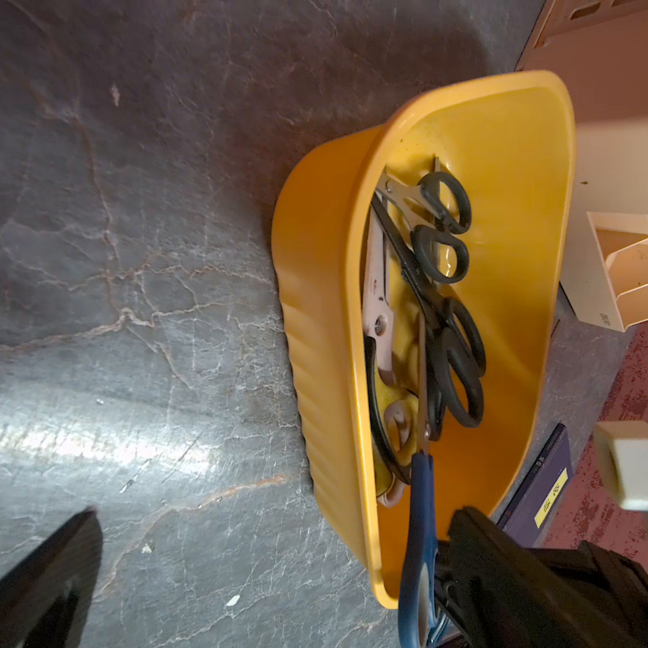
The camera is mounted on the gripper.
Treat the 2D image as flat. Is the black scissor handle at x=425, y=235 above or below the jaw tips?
above

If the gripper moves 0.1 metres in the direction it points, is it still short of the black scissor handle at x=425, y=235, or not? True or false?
true

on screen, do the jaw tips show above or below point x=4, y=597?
above

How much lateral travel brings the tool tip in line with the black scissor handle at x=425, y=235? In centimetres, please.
8.1 centimetres to the right

